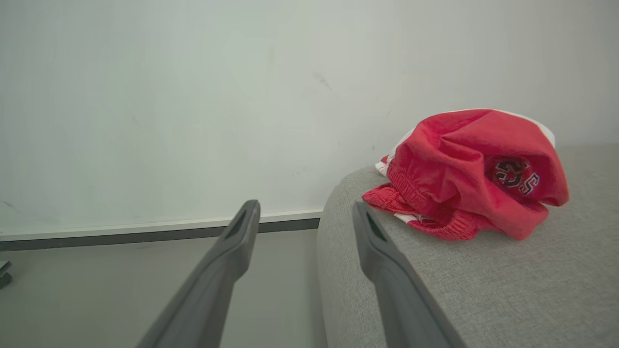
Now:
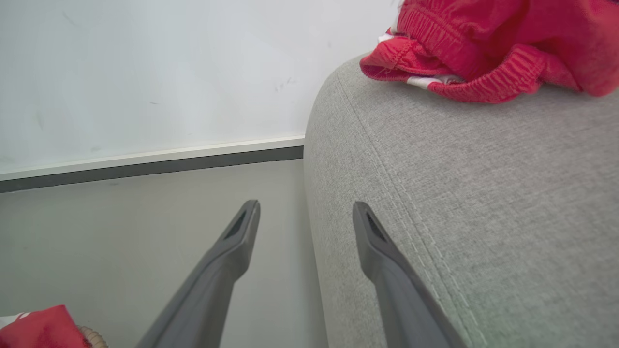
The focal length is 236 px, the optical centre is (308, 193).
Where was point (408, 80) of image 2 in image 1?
[394, 214]
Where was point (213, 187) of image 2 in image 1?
hidden
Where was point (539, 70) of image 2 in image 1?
[472, 229]
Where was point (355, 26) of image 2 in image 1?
[359, 131]
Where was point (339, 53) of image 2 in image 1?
[347, 149]
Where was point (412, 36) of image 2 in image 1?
[396, 189]
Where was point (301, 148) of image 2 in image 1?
[314, 221]
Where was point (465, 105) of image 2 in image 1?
[432, 237]
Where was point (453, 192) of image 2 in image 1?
hidden
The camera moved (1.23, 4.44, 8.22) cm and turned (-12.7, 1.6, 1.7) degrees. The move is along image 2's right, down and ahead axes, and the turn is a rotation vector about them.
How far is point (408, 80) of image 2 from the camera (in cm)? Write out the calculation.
Match in image 1: (394, 214)
Lens distortion: small
Without the rotation = (394, 214) rotated by (12.7, -1.6, -1.7) degrees = (387, 159)
Disparity in y = 159 - 80 = 79 px
Pixels from centre = 159 - 193 = -34 px
Depth = (focal length × move down - pixels from centre × move ahead) / disparity = (236 × 4.44 - (-34) × 8.22) / 79 = (1047.84 - (-279.48)) / 79 = 1327.32 / 79 = 16.8 cm
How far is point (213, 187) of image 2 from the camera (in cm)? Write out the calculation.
Match in image 1: hidden, so can't triangulate
Estimated depth ≈ 59.4 cm
